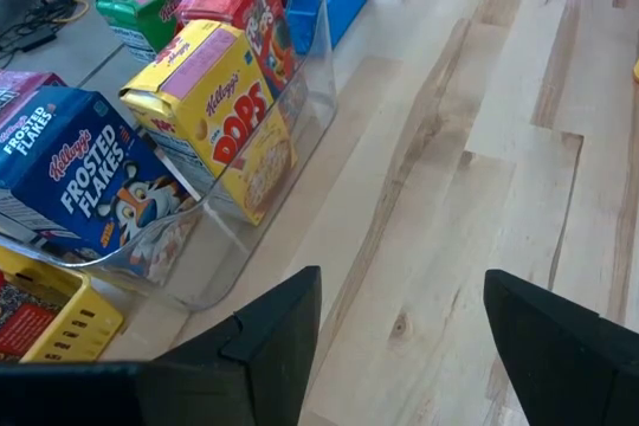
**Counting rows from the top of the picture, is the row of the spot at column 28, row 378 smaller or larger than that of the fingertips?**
The row number is larger for the spot at column 28, row 378.

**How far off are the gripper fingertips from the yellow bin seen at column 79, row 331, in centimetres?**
The gap is 23.7 centimetres.

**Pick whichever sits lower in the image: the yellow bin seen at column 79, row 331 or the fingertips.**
The yellow bin seen at column 79, row 331 is lower in the image.

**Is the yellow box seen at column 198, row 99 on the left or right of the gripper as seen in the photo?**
It's left for the yellow box seen at column 198, row 99.

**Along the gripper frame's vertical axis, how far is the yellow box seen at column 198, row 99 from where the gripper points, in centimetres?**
Move the gripper 4.4 centimetres up.

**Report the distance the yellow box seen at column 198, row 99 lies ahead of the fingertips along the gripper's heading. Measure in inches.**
Approximately 4.8 inches.

